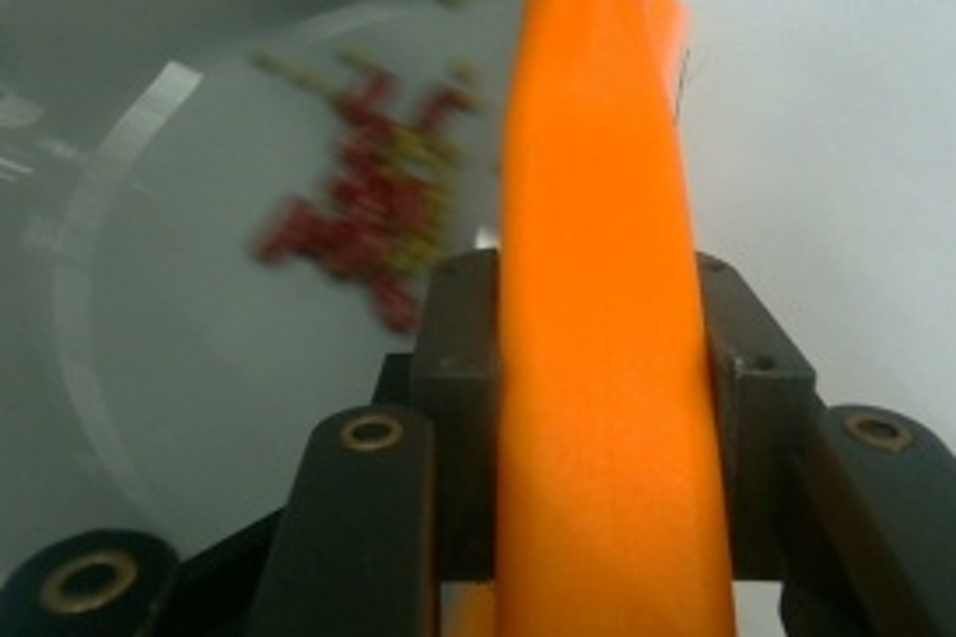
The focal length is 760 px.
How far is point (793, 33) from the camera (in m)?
0.195
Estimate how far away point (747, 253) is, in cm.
16.6
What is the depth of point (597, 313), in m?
0.084
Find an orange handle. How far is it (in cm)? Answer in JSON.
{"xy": [611, 530], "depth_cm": 7.2}
